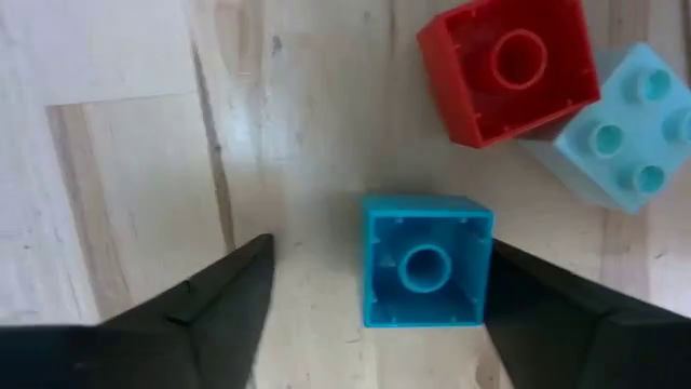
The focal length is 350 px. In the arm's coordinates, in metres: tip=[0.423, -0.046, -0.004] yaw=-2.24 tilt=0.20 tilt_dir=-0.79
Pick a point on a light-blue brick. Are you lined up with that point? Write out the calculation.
Light-blue brick: at (618, 130)
Where the gripper would land: (378, 253)
Offset right in the image ≈ 0.057 m
Offset up in the image ≈ 0.037 m
Image right, in the arm's axes = (cos(yaw), sin(yaw)) = (cos(-2.24), sin(-2.24)) = (-0.620, -0.784)
Image up, in the arm's axes = (-sin(yaw), cos(yaw)) = (0.784, -0.620)
Move = offset right × image right + offset up × image up = 0.057 × (-0.620, -0.784) + 0.037 × (0.784, -0.620) = (-0.006, -0.068) m
Target = tip + move = (0.423, -0.046) + (-0.006, -0.068) = (0.417, -0.114) m
Length of the move = √((-0.006)² + (-0.068)²) = 0.068 m
Lined up (within 0.02 m)? 0.068 ≥ 0.02, so no
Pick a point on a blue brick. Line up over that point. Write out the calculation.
Blue brick: at (423, 263)
Where the gripper would land: (378, 253)
Offset right in the image ≈ 0.010 m
Offset up in the image ≈ 0.003 m
Image right, in the arm's axes = (cos(yaw), sin(yaw)) = (cos(-2.24), sin(-2.24)) = (-0.620, -0.784)
Image up, in the arm's axes = (-sin(yaw), cos(yaw)) = (0.784, -0.620)
Move = offset right × image right + offset up × image up = 0.010 × (-0.620, -0.784) + 0.003 × (0.784, -0.620) = (-0.004, -0.010) m
Target = tip + move = (0.423, -0.046) + (-0.004, -0.010) = (0.419, -0.056) m
Length of the move = √((-0.004)² + (-0.010)²) = 0.011 m
Lined up already (within 0.02 m)? 0.011 < 0.02, so yes
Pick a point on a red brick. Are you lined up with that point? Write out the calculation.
Red brick: at (507, 67)
Where the gripper would land: (378, 253)
Offset right in the image ≈ 0.028 m
Offset up in the image ≈ 0.053 m
Image right, in the arm's axes = (cos(yaw), sin(yaw)) = (cos(-2.24), sin(-2.24)) = (-0.620, -0.784)
Image up, in the arm's axes = (-sin(yaw), cos(yaw)) = (0.784, -0.620)
Move = offset right × image right + offset up × image up = 0.028 × (-0.620, -0.784) + 0.053 × (0.784, -0.620) = (0.024, -0.055) m
Target = tip + move = (0.423, -0.046) + (0.024, -0.055) = (0.447, -0.101) m
Length of the move = √(0.024² + (-0.055)²) = 0.060 m
Lined up (within 0.02 m)? 0.060 ≥ 0.02, so no
